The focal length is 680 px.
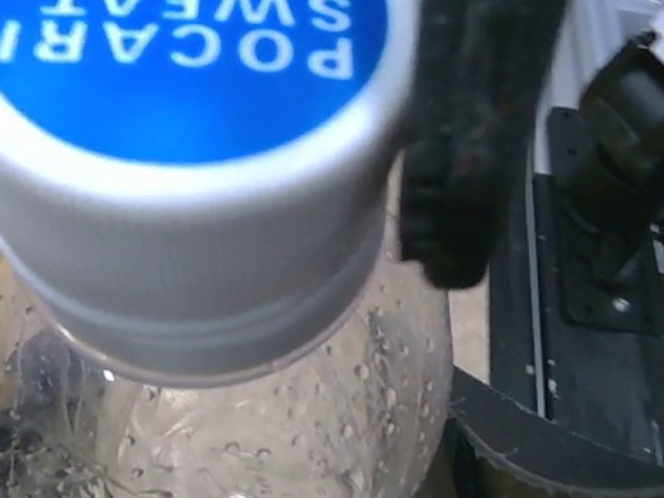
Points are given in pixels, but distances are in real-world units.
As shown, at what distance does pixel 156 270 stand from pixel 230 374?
0.020m

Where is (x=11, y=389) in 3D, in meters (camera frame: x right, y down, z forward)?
(-0.037, 0.016, 0.076)

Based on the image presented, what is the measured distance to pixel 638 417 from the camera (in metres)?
0.437

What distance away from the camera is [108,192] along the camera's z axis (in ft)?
0.135

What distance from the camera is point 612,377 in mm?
450

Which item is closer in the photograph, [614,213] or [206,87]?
[206,87]

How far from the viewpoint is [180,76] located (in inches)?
1.75

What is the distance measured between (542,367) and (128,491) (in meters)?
0.410

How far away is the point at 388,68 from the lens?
0.047 meters

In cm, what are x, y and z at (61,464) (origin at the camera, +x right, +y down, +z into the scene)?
(-3.1, 2.4, 7.5)

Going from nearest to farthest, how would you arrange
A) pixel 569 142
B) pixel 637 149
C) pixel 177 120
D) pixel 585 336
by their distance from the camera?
pixel 177 120
pixel 637 149
pixel 585 336
pixel 569 142

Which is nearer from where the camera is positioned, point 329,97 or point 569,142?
point 329,97

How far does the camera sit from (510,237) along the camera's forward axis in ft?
1.678

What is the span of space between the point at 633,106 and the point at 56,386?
0.406 meters

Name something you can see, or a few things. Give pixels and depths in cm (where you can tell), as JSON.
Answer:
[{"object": "cap", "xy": [175, 23], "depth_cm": 4.6}, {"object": "clear bottle", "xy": [210, 481]}]

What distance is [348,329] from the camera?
7.4 centimetres

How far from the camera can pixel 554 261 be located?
494 millimetres

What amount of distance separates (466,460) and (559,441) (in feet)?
0.045
